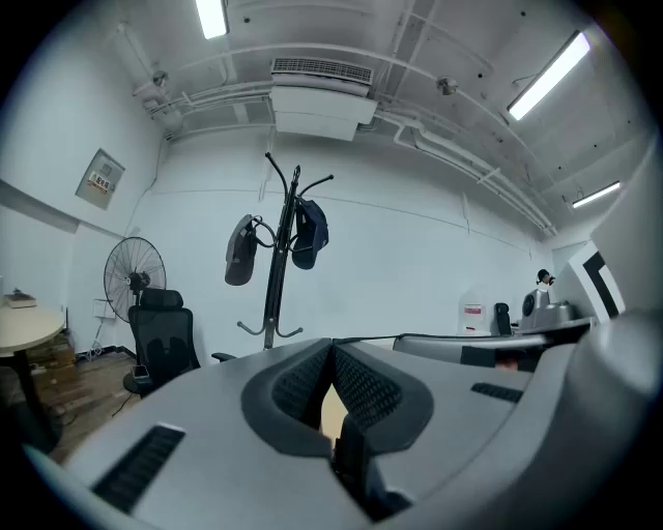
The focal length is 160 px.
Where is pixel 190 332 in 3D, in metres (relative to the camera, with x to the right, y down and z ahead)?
(-1.218, 0.598, 1.023)

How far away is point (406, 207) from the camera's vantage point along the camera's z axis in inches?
69.43

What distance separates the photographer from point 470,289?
1689 mm

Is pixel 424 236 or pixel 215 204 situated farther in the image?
pixel 424 236

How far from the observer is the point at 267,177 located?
5.168 ft

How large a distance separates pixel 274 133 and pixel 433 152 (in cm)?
205.5

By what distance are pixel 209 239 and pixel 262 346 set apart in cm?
119.3

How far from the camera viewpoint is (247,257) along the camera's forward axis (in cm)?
67.7

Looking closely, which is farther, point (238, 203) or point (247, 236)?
point (238, 203)

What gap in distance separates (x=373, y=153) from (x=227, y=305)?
251.3 centimetres

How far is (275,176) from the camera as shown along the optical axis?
5.212 ft

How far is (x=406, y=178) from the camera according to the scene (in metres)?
1.849

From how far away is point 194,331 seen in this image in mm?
1219

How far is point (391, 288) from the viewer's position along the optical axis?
5.085 ft

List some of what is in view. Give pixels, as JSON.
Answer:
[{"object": "umbrella", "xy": [349, 457]}]

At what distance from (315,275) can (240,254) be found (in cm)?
85.9

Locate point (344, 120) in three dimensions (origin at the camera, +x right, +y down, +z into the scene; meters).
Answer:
(0.150, -1.584, 1.368)
